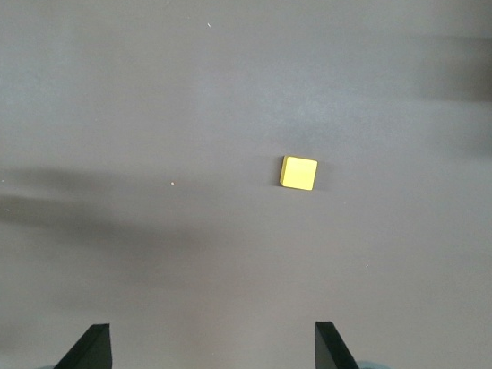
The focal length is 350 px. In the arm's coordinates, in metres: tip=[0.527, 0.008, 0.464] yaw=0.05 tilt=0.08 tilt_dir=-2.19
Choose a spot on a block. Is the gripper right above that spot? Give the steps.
Block: pixel (297, 172)
Spot straight below the gripper: (239, 190)
Gap right in the image ≈ 0.097 m
Gap up in the image ≈ 0.036 m
Image right, in the arm's axes = (cos(yaw), sin(yaw)) = (cos(0.05), sin(0.05)) = (0.999, 0.050)
Image up, in the arm's axes = (-sin(yaw), cos(yaw)) = (-0.050, 0.999)
Move = gap right × image right + gap up × image up = 0.097 × (0.999, 0.050) + 0.036 × (-0.050, 0.999) = (0.095, 0.041) m
Goal = tip + move = (0.527, 0.008) + (0.095, 0.041) = (0.622, 0.049) m
Length of the move = √(0.095² + 0.041²) = 0.103 m
Lined up (within 0.02 m)? 0.103 ≥ 0.02, so no
